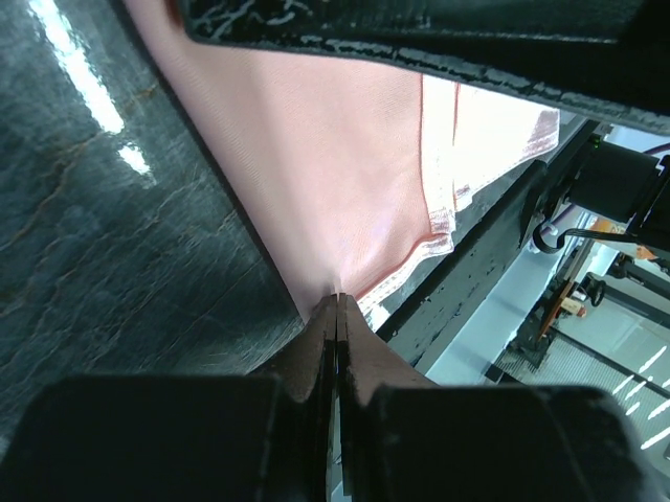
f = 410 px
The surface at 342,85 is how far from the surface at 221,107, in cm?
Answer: about 3.8 cm
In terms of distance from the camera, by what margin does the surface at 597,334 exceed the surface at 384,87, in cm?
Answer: about 278.8 cm
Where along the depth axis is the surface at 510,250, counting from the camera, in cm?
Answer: about 36.2 cm
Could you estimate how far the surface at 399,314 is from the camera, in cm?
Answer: about 23.7 cm
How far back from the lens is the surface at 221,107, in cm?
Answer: about 8.0 cm
